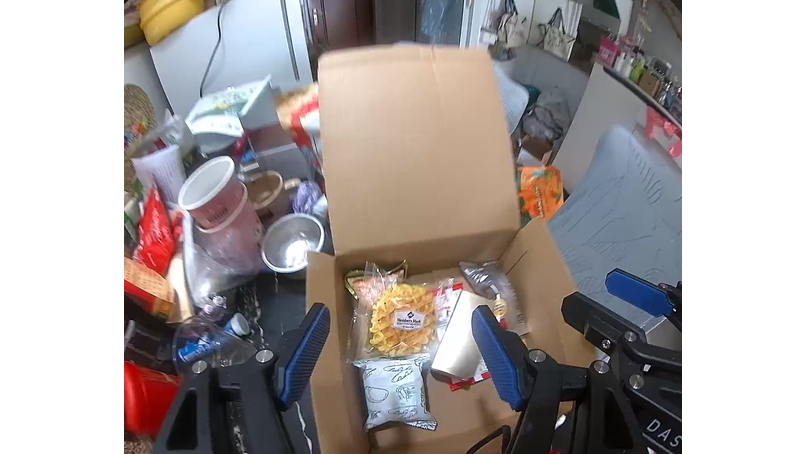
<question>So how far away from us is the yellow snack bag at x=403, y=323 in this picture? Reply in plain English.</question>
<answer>Around 23.9 centimetres.</answer>
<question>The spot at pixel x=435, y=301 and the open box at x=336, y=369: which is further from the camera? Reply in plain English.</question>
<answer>The farther one is the spot at pixel x=435, y=301.</answer>
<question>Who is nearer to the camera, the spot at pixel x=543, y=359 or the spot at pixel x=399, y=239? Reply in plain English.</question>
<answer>Closer: the spot at pixel x=543, y=359</answer>
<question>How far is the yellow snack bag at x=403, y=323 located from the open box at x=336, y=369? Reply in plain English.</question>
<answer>About 8.6 centimetres.</answer>
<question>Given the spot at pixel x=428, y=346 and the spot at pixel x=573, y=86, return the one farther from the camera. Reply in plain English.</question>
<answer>That's the spot at pixel x=573, y=86.</answer>
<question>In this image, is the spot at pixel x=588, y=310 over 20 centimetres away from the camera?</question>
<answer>nope</answer>
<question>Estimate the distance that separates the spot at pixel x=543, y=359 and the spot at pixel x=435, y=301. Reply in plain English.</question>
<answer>I get 24.4 centimetres.</answer>
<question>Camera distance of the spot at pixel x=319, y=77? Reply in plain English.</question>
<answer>Roughly 23.7 centimetres.</answer>
